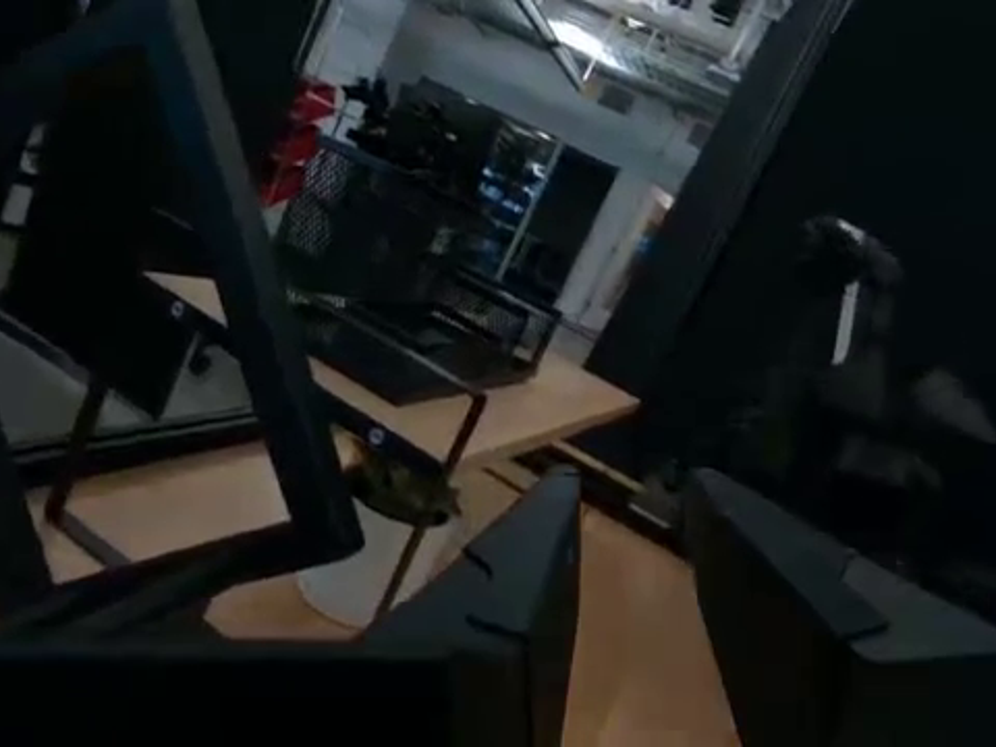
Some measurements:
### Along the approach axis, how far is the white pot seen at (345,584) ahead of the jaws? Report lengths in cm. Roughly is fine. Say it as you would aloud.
Twenty-three centimetres.

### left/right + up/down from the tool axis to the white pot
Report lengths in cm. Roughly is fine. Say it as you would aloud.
Left fourteen centimetres, then down nineteen centimetres.

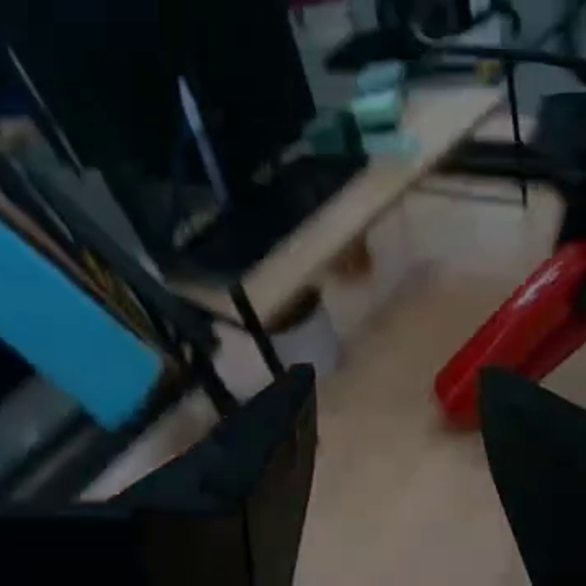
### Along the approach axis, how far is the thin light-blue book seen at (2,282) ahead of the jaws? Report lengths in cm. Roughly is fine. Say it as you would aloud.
Thirty-one centimetres.

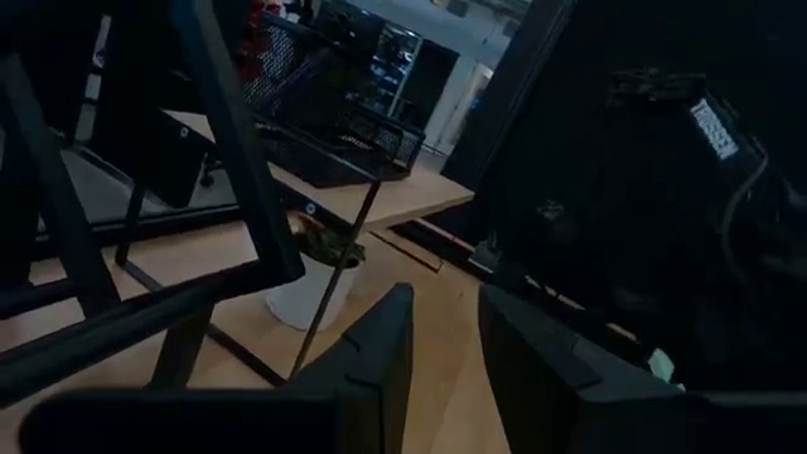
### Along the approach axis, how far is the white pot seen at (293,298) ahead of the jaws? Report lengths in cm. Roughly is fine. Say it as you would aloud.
Twenty-five centimetres.

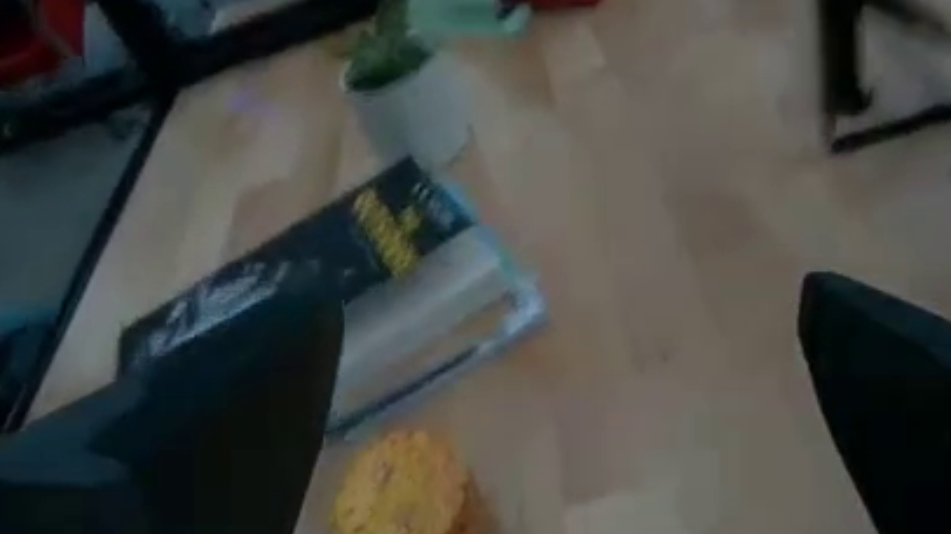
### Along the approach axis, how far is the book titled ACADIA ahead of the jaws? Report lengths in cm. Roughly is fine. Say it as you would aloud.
Twenty-five centimetres.

